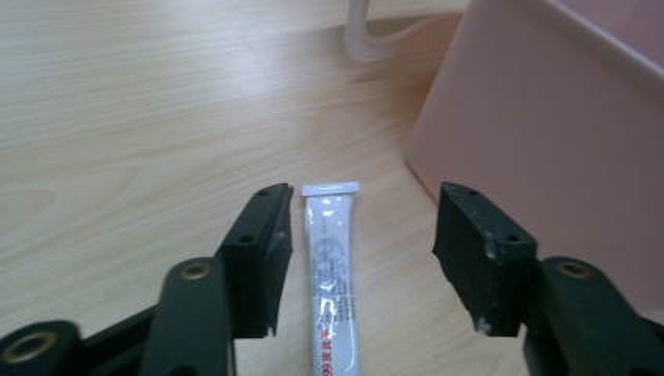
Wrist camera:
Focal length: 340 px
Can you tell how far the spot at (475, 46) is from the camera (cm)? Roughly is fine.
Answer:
16cm
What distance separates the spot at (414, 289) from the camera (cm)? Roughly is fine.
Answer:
19cm
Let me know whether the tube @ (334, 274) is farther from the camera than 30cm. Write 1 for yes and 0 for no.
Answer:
0
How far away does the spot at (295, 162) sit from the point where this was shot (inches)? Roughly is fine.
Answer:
9in
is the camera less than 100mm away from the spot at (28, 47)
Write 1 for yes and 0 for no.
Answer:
0
